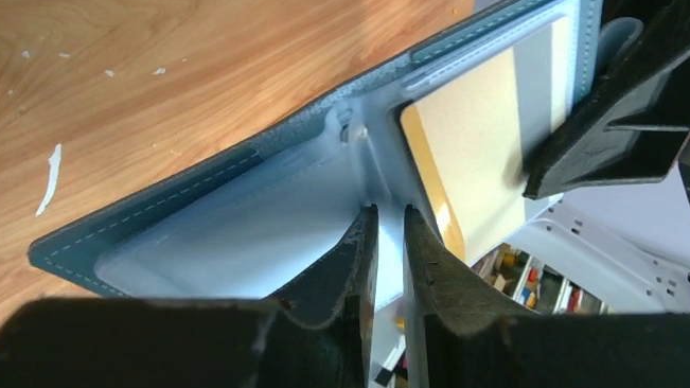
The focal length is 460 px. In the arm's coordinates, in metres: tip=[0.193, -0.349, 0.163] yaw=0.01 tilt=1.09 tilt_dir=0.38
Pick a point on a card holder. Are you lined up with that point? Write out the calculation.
Card holder: pixel (218, 232)
Going straight down, the gripper lands at: (98, 108)
Gap right in the picture ≈ -0.047 m, after correcting for the viewing angle (in raw pixels, the point is right of the landing spot)
Gap up in the picture ≈ 0.018 m, after correcting for the viewing angle (in raw pixels, the point is below the landing spot)
Picture right, in the arm's axes = (cos(yaw), sin(yaw)) = (cos(0.01), sin(0.01)) = (1.000, 0.010)
Picture up, in the arm's axes = (-sin(yaw), cos(yaw)) = (-0.010, 1.000)
Move = gap right * picture right + gap up * picture up = -0.047 * (1.000, 0.010) + 0.018 * (-0.010, 1.000) = (-0.047, 0.018) m
Goal = tip + move = (0.193, -0.349) + (-0.047, 0.018) = (0.146, -0.331) m
Length of the move = sqrt((-0.047)^2 + 0.018^2) = 0.050 m
Lined up (within 0.02 m)? 0.050 >= 0.02, so no
